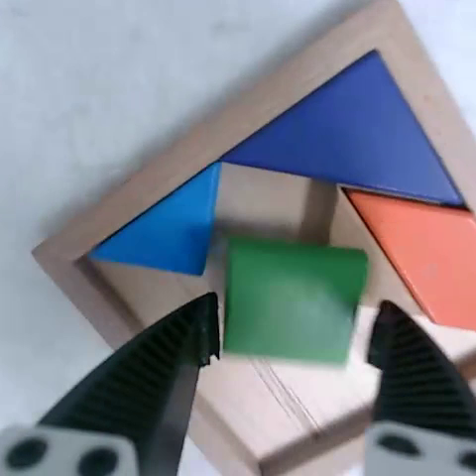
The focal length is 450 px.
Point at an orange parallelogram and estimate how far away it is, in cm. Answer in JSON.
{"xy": [441, 268], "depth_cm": 12.8}
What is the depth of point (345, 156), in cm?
11.7
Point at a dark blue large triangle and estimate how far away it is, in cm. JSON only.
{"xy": [347, 139], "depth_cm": 11.6}
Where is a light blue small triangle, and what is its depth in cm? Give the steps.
Position in the image: (169, 233)
Endpoints: (153, 206), (200, 273)
Span in the image = √((200 - 153)² + (273 - 206)²) = 82 px
Actual span ≈ 2.3 cm
Distance from the camera = focal length × actual span / span in the image = 450 × 2.3 / 82 = 12.6 cm
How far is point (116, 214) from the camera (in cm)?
12.6
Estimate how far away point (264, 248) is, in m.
0.12
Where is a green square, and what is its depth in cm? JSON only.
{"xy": [293, 297], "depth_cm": 11.8}
